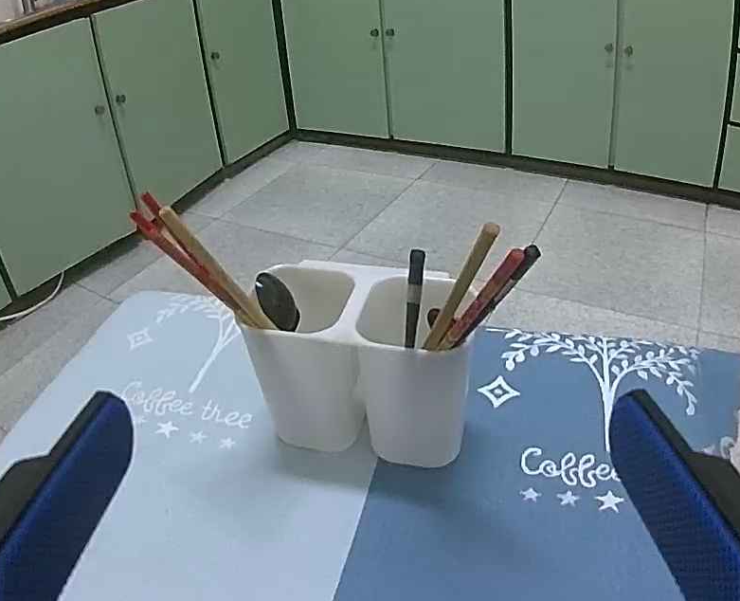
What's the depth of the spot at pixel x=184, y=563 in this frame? Maybe 35 centimeters.
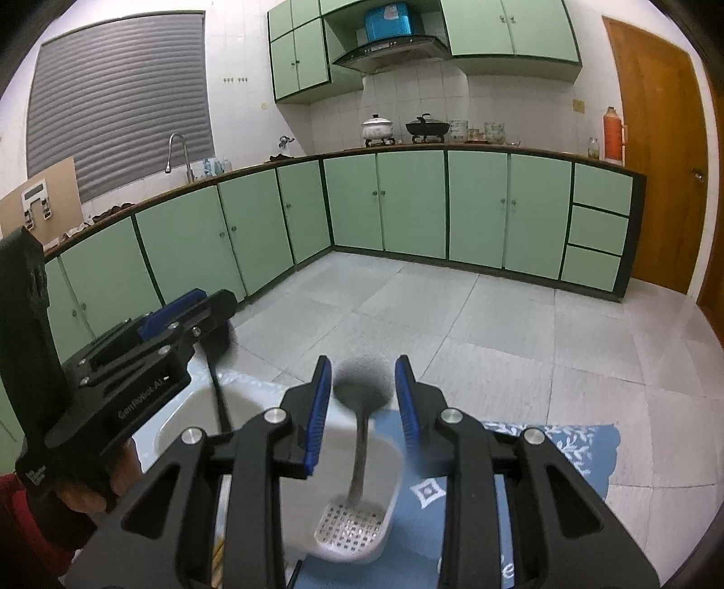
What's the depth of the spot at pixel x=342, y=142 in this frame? Maybe 224 centimeters.
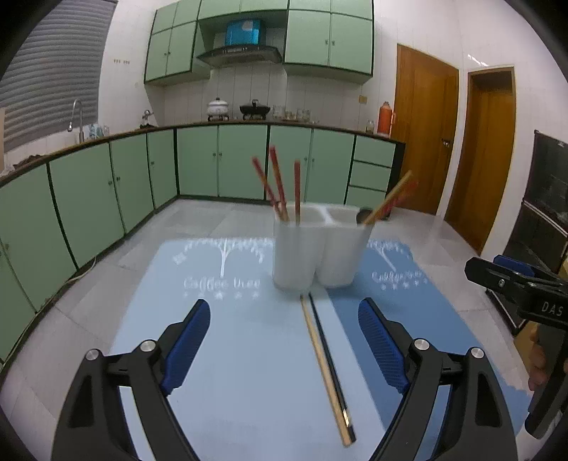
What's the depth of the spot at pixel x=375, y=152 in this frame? Maybe 163 centimeters.
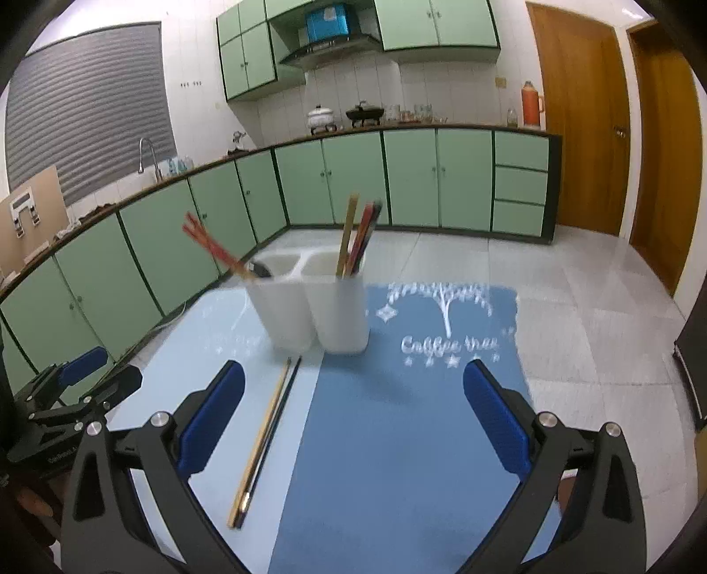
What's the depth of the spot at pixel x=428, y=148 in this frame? Maybe 151 centimeters.
